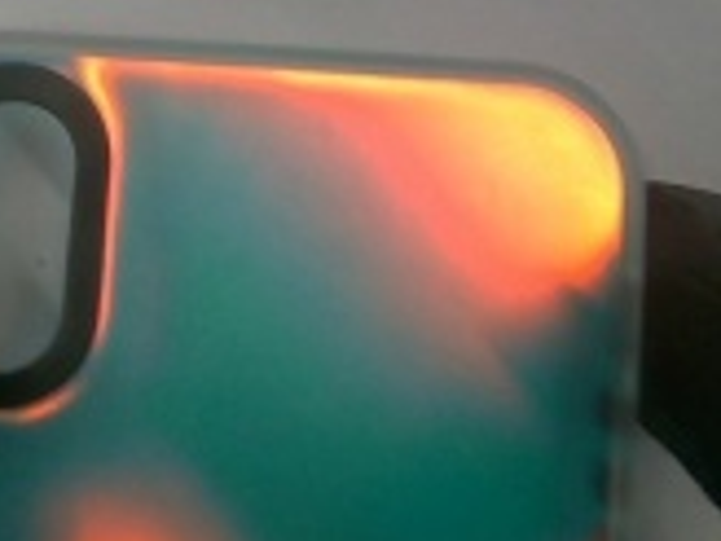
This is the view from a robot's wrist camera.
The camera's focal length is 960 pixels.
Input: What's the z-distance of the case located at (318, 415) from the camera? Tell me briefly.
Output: Roughly 8.7 cm from the viewpoint.
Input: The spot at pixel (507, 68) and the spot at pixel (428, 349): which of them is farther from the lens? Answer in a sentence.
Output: The spot at pixel (507, 68) is the more distant one.
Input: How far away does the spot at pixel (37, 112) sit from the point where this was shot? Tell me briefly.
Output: Roughly 8.7 cm from the viewpoint.
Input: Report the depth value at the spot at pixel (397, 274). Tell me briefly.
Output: Maybe 8.8 cm.
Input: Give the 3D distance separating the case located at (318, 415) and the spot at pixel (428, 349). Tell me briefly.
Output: Approximately 1.1 cm.
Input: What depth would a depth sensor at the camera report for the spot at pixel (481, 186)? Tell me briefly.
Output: Estimated at 9.0 cm.
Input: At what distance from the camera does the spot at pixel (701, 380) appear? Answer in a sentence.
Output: I'd say 8.7 cm.
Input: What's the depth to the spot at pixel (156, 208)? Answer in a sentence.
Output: The spot at pixel (156, 208) sits about 8.4 cm away.
